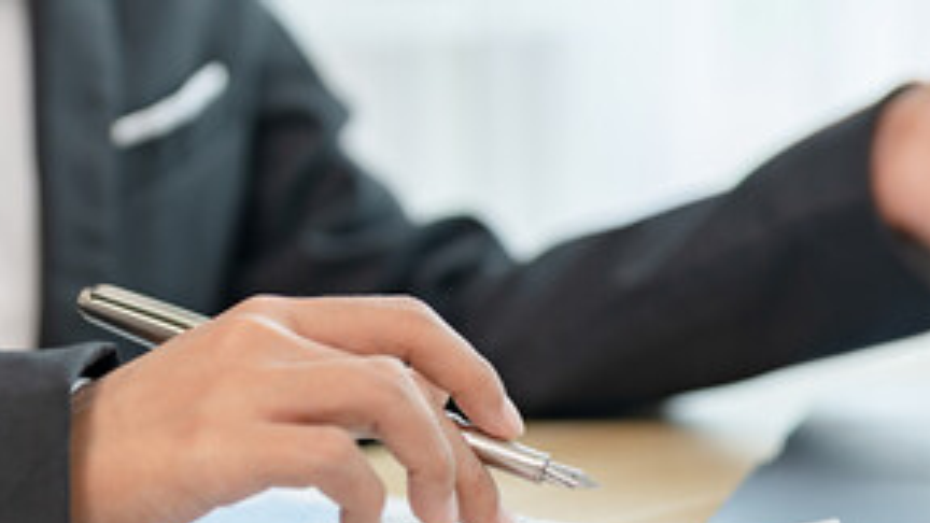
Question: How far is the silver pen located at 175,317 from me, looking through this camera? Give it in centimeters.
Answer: 91.7 centimeters.

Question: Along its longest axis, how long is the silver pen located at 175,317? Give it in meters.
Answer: 0.150 meters.

